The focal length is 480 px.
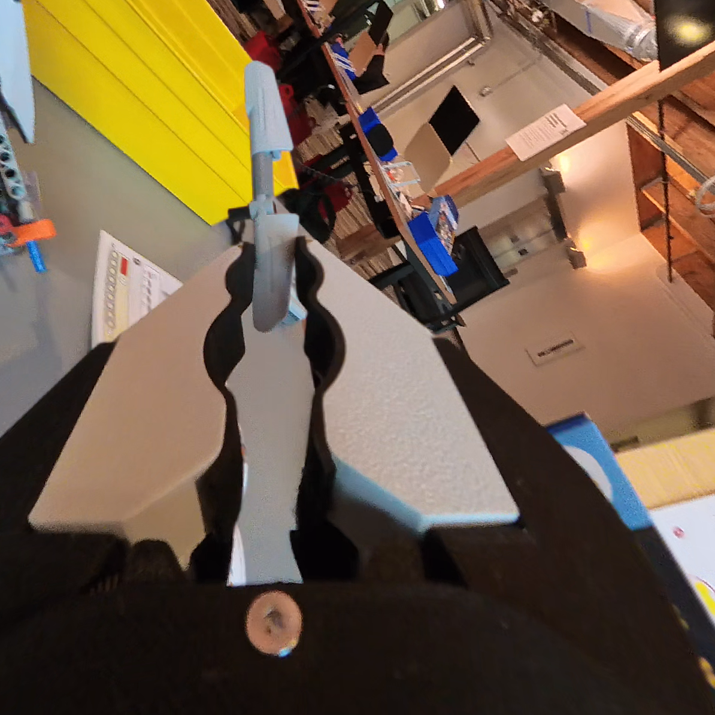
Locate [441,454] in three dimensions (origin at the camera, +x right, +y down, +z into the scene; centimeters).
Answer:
(1.2, 1.4, 7.8)

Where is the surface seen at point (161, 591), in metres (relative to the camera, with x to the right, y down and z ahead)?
(-0.022, 0.025, 0.055)

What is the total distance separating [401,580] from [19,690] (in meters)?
0.040

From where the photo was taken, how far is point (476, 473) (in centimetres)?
7.6

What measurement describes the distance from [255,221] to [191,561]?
0.676 ft

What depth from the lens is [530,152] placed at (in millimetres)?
3403

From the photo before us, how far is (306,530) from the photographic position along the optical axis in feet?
1.265

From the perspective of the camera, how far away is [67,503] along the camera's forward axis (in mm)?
64

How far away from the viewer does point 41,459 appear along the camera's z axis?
6.8 cm

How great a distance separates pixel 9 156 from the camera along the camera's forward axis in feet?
0.605

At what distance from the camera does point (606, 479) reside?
31.2cm

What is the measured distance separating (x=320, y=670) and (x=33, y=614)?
0.107ft

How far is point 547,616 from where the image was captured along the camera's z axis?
0.063 metres

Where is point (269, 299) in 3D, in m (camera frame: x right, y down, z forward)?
(-0.027, -0.018, 0.144)

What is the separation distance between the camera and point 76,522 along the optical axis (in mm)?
63
